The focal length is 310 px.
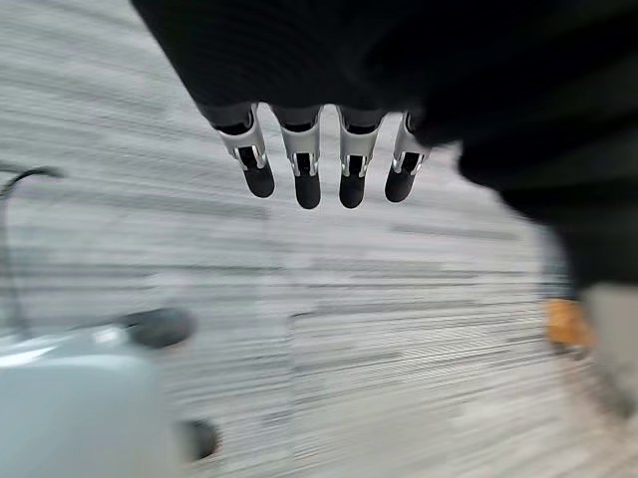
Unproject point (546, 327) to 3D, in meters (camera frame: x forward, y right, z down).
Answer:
(0.927, 0.653, 0.208)

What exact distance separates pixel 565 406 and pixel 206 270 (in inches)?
43.82

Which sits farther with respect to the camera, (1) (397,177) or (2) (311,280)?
(2) (311,280)

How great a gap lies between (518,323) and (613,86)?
97.4cm

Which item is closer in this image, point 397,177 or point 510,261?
point 397,177

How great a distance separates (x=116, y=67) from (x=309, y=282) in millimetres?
502

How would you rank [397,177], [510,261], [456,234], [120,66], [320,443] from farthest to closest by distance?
[510,261]
[456,234]
[320,443]
[120,66]
[397,177]

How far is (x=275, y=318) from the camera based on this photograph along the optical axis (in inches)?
23.86

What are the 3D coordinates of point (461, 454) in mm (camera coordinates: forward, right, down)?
(783, 337, 495)

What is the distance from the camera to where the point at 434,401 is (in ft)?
2.484

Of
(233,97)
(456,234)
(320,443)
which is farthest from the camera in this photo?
(456,234)

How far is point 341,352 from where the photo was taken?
0.661m

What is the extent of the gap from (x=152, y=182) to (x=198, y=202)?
3.12 inches

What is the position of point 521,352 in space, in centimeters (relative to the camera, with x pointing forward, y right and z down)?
(88.4, 55.2, 26.9)

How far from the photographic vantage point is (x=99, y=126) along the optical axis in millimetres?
510

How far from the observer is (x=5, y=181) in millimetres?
459

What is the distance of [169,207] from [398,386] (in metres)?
0.606

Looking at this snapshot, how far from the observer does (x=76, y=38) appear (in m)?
0.505

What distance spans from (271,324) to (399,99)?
573mm

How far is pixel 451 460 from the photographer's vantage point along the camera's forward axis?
77.0 centimetres

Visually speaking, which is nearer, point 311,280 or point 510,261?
point 311,280

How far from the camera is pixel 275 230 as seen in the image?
0.612 m

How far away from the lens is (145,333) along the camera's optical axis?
0.516 metres
